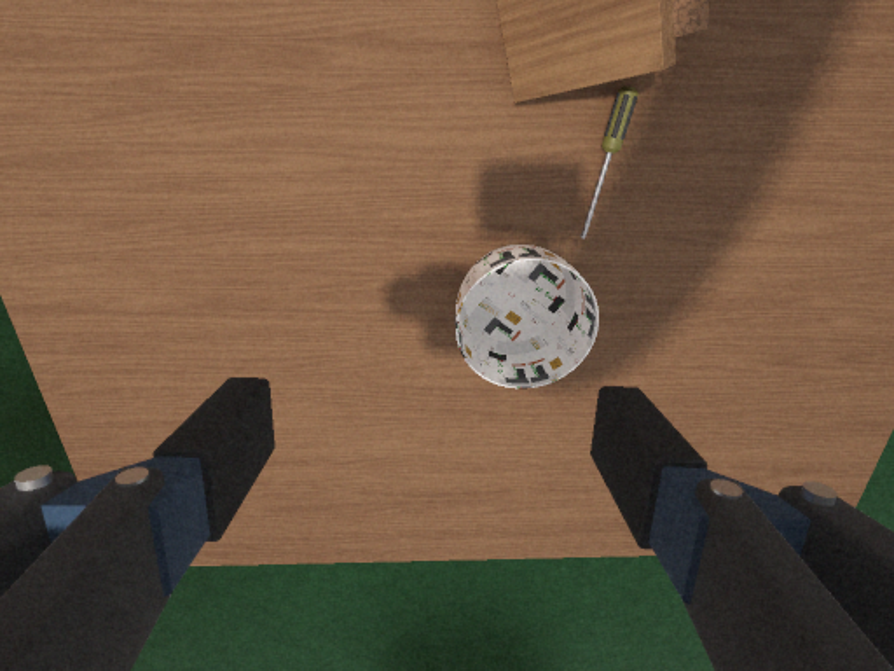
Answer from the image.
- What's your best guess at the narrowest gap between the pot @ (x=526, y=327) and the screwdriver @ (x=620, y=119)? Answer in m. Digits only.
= 0.02
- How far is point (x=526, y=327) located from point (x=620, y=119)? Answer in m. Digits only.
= 0.17
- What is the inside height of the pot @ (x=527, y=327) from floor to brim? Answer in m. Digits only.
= 0.06
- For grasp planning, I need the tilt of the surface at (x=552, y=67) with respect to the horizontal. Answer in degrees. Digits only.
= 41
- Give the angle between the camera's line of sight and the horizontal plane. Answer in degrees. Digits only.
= 64
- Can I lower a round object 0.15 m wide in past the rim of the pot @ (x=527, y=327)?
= no
